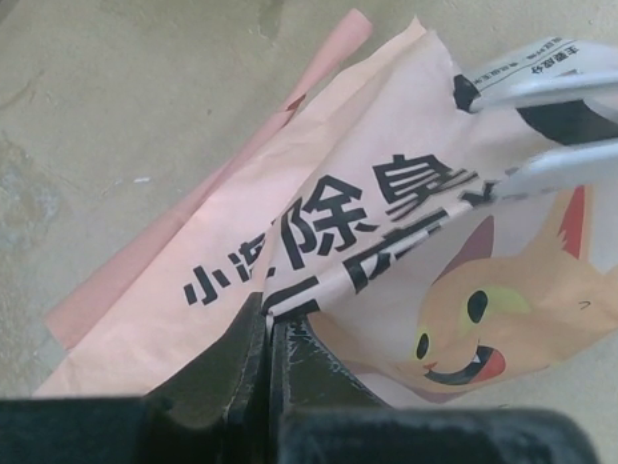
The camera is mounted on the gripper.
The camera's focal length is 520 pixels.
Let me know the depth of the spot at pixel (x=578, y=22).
Depth: 27.6 centimeters.
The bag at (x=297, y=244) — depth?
Estimated at 12.7 centimeters.
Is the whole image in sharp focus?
No, it's somewhat soft and blurry
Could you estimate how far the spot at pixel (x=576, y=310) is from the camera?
About 17.0 centimeters from the camera.
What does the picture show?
A dark gripper is pinching a crumpled pale pink bag with Chinese characters and a cartoon cat on it, above a plain greyish surface.
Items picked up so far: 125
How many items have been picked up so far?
125 items
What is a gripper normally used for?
Grasping and holding objects
